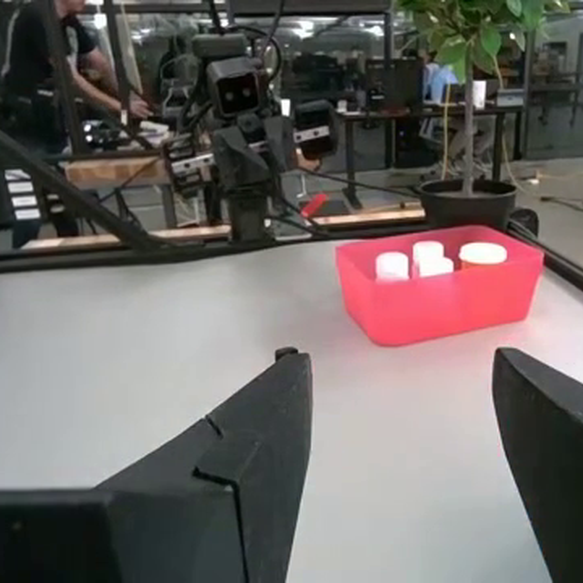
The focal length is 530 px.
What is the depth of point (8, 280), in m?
0.675
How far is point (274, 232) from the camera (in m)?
0.760
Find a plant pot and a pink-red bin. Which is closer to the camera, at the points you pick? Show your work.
Plant pot: pixel (455, 209), depth ≈ 59.7 cm
Pink-red bin: pixel (417, 310), depth ≈ 46.6 cm
Depths: 46.6 < 59.7
Closer: pink-red bin
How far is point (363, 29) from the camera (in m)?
4.199
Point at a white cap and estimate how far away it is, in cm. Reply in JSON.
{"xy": [391, 261], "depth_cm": 51.7}
